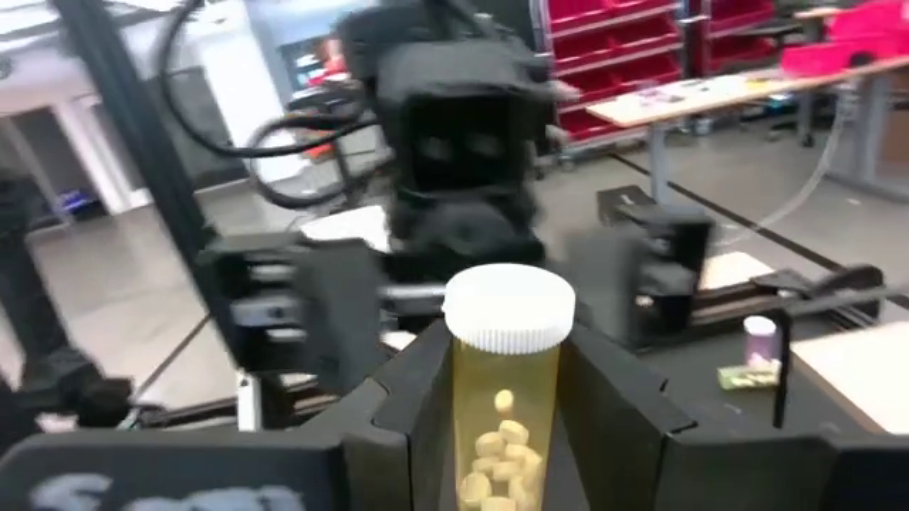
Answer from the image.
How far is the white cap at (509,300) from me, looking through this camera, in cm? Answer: 9.3 centimeters.
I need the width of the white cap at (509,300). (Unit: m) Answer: 0.019 meters.
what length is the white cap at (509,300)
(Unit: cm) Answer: 2.7 centimeters.
